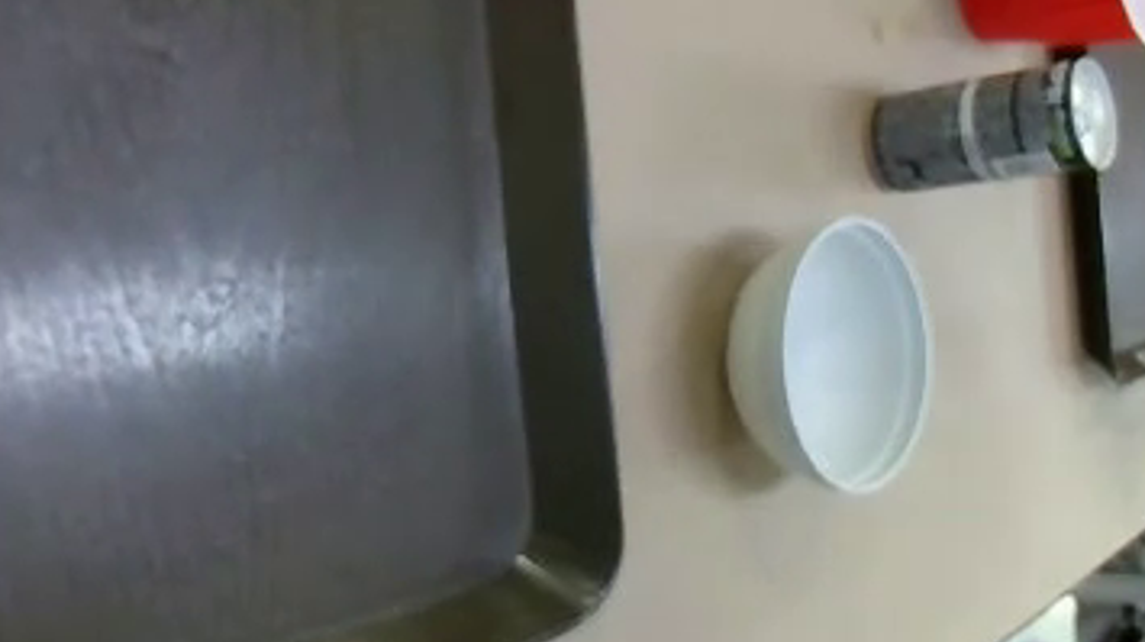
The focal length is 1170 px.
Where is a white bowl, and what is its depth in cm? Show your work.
Position in the image: (830, 314)
Endpoints: (828, 227), (828, 482)
Size in the image = 482 - 227 = 255 px
Real size ≈ 10.6 cm
Distance from the camera = focal length · real size / size in the image = 1170 · 10.6 / 255 = 48.6 cm
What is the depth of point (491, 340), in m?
0.392
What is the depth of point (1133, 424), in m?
0.803
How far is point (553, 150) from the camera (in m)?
0.386
